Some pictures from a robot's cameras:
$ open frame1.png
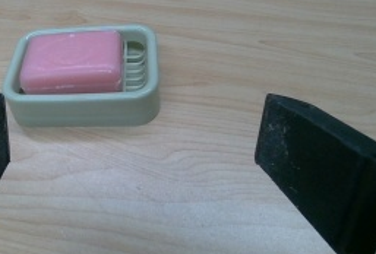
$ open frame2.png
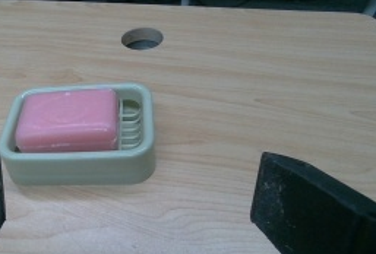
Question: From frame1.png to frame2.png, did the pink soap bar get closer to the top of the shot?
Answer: no

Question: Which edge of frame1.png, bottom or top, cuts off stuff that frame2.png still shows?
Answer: top

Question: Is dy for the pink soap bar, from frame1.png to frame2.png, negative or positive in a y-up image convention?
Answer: negative

